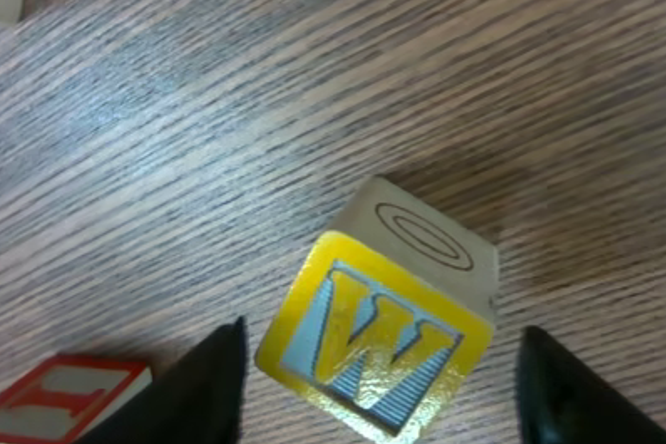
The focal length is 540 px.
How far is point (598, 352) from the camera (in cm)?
10.9
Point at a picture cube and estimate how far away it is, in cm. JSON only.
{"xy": [377, 339], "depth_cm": 8.4}
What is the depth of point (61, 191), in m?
0.13
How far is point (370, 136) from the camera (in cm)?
11.0
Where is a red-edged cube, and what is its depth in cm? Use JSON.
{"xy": [76, 387], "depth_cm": 12.5}
